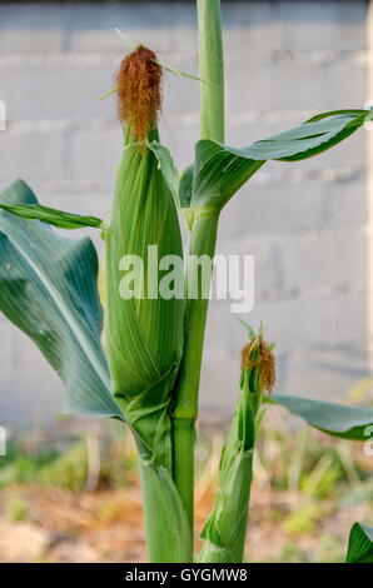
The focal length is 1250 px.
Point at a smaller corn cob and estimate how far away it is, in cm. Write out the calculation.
Position in the image: (238, 459)
Endpoints: (218, 562), (260, 332)
Size in pixels = sqrt((260 - 218)^2 + (562 - 332)^2) = 234 px
Physical size ≈ 18.5 cm
Depth = focal length * physical size / size in pixels = 1250 * 18.5 / 234 = 98.8 cm
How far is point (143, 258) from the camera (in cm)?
93.4
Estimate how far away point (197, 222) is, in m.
0.967
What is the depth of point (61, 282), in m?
1.145
